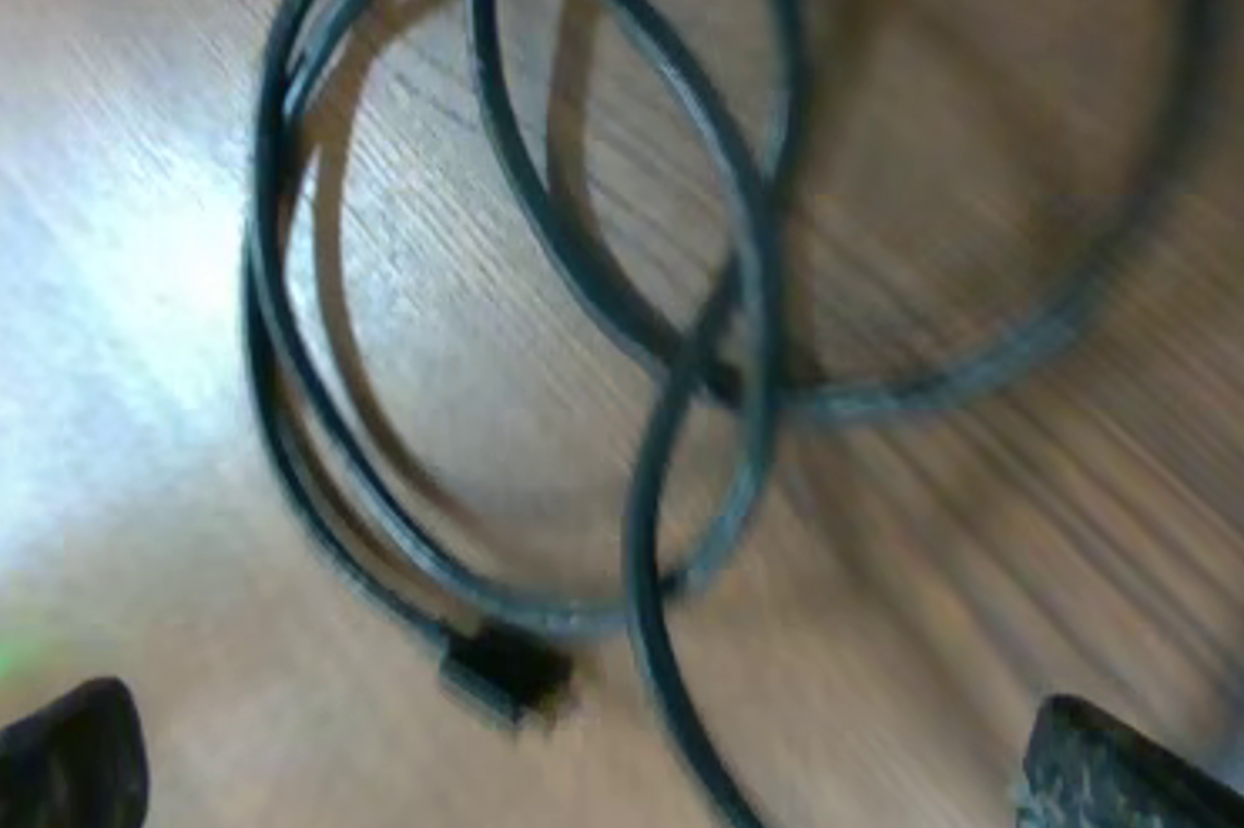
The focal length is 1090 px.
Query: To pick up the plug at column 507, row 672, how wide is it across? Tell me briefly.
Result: About 0.017 m across.
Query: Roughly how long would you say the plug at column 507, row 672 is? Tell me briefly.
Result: Roughly 0.024 m at its longest.
